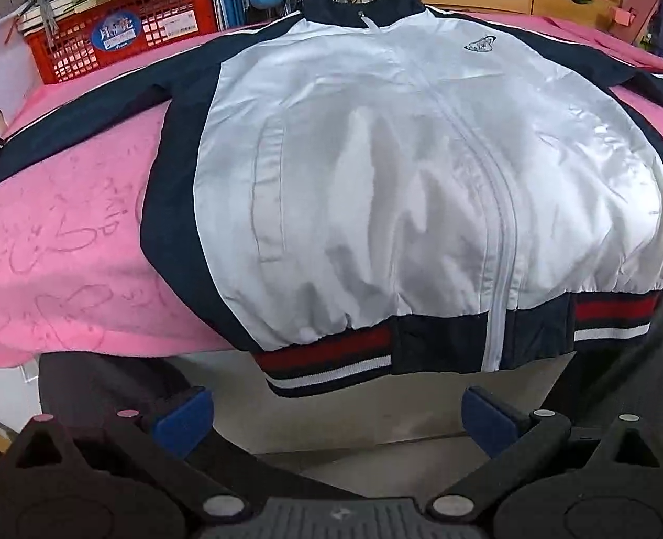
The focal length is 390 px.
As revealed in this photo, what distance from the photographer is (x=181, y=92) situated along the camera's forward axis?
0.33 meters

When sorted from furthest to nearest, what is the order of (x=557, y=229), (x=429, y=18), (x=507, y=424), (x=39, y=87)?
(x=39, y=87) > (x=429, y=18) > (x=557, y=229) > (x=507, y=424)

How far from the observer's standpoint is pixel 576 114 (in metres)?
0.27

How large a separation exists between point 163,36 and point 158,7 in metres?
0.06

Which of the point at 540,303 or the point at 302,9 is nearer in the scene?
the point at 540,303

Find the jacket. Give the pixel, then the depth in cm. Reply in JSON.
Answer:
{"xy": [409, 178], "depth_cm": 21.3}

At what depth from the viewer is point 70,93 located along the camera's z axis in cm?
48.7

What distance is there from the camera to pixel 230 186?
22.3cm

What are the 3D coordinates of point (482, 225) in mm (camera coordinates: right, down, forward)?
(85, -26, 210)

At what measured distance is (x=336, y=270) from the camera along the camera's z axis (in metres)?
0.22

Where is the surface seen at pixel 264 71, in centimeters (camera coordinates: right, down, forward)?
(-6.3, -18.8, 33.2)

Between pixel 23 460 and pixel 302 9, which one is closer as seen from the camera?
pixel 23 460

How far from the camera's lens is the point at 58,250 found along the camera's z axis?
0.756 ft

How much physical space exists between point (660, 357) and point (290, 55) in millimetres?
440

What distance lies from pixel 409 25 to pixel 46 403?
586 mm

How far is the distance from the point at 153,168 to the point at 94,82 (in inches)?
16.87

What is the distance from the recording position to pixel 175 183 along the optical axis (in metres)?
0.23

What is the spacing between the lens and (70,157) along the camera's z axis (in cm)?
31.7
